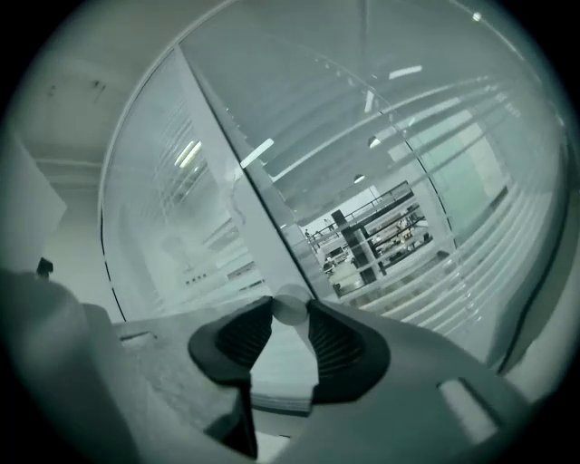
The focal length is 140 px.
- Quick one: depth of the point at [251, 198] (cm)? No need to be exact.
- It's roughly 11 centimetres from the lens.
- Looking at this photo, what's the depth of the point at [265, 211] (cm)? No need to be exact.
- Close to 11 centimetres.
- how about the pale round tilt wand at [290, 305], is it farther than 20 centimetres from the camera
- No.
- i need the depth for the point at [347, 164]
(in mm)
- 119 millimetres from the camera.
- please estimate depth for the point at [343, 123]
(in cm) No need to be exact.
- 11 centimetres or so.
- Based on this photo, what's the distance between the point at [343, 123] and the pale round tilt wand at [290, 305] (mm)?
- Roughly 180 millimetres.
